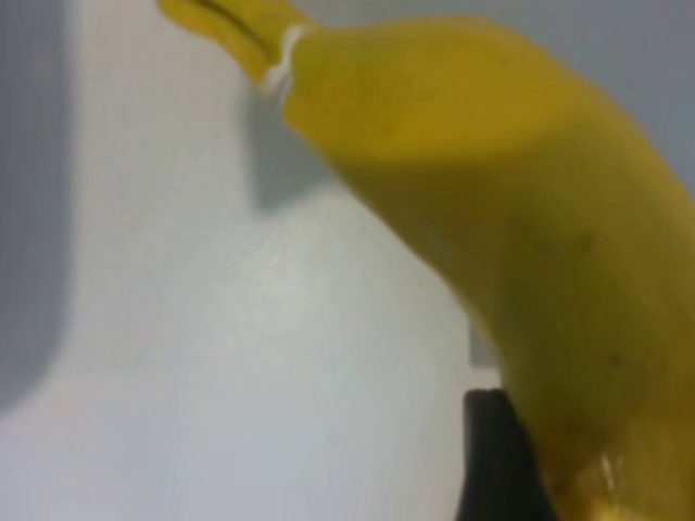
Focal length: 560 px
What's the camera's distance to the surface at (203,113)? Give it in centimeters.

9.9

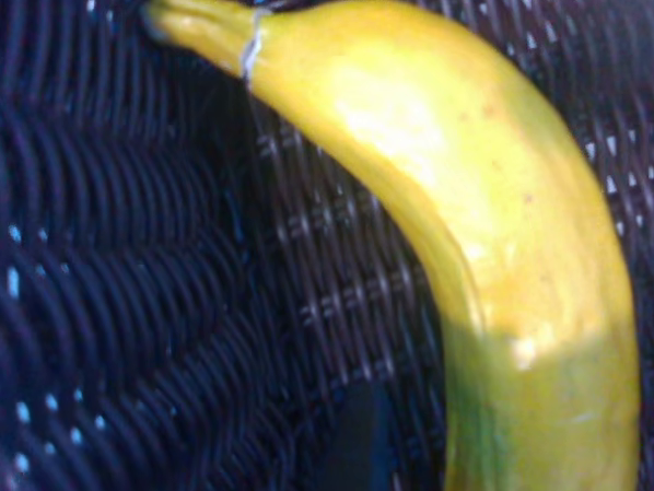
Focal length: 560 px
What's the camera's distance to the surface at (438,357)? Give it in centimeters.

13.9

